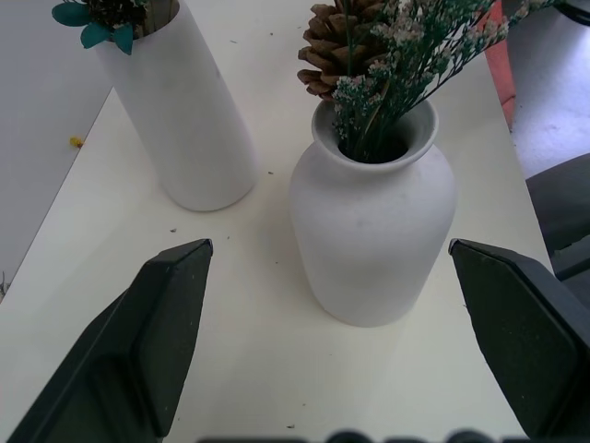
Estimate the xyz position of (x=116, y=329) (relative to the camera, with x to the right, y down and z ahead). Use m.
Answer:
(-0.031, 0.018, 0.063)

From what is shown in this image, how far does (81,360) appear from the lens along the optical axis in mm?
58

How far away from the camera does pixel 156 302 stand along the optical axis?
0.221 feet

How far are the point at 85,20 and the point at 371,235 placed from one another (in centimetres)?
16.2

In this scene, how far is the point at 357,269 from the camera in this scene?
160 millimetres

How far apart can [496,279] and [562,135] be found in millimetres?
1364

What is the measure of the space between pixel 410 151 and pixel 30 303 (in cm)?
29.4

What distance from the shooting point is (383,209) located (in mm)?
139

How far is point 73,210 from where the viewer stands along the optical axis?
1.034 ft

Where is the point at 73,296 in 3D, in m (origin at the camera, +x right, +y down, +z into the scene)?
(-0.167, 0.055, 0.272)

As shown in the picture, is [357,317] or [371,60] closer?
[371,60]

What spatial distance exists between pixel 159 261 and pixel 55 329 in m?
0.24

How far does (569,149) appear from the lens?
1.11 metres

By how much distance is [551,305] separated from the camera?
0.215 ft

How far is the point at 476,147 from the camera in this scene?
0.951 ft

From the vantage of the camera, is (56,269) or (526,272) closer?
(526,272)

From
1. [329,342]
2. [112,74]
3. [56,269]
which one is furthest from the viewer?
[56,269]

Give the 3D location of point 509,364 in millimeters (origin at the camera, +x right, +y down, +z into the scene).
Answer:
(46, 30, 78)

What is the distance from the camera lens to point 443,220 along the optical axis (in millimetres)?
153

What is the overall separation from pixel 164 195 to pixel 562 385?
29.8 centimetres

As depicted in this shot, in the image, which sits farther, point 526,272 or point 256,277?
point 256,277

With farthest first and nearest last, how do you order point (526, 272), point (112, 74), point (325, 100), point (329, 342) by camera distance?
1. point (329, 342)
2. point (112, 74)
3. point (325, 100)
4. point (526, 272)

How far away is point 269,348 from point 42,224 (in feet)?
0.76
